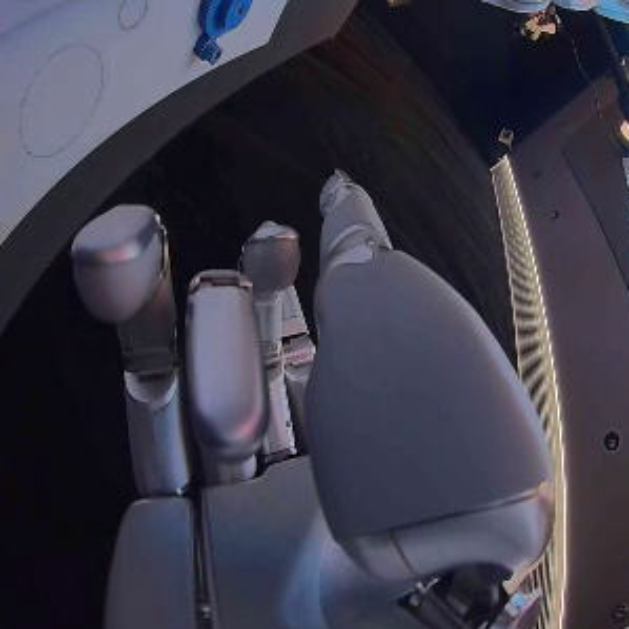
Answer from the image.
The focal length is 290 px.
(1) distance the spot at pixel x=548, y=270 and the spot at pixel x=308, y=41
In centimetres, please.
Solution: 201.5
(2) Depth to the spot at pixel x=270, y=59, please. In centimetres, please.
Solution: 39.8
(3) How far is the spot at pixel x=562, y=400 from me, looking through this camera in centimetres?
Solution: 119.5
